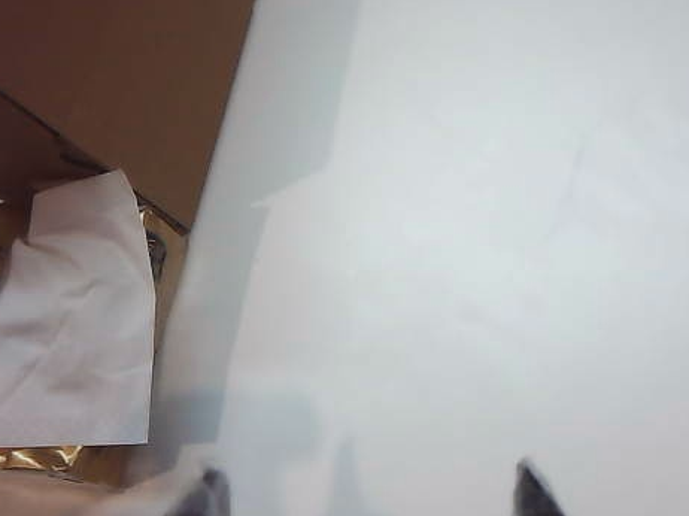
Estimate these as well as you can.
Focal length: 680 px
### How far must I translate sideways so my jaws align with the box at column 100, row 17? [m]
It comes to 0.160m left.

### How far ahead, along the approach direction, is the box at column 100, row 17 from the gripper fingers? [m]
About 0.265m, forward only.

### Distance from the jaw tips to the tissue pack at column 57, row 330 along the approach axis? [m]
Roughly 0.178m ahead of the tips.

### From the wrist camera view, is the tissue pack at column 57, row 330 on the gripper's left side?
yep

